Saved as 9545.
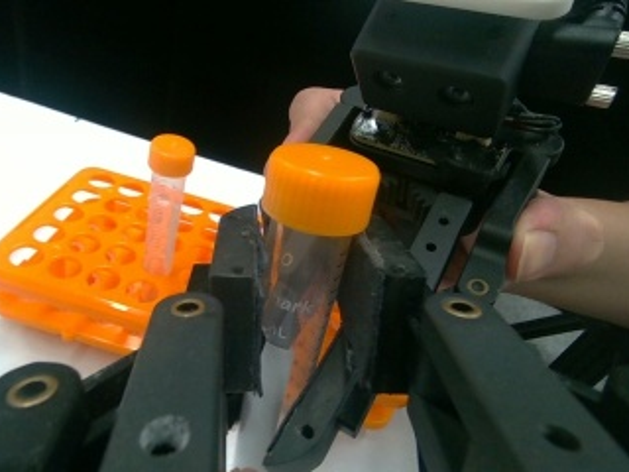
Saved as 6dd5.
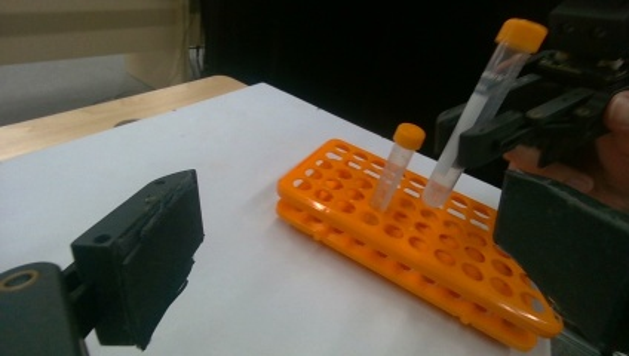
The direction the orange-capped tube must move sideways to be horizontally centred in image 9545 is right.
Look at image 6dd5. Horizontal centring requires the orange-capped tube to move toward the left.
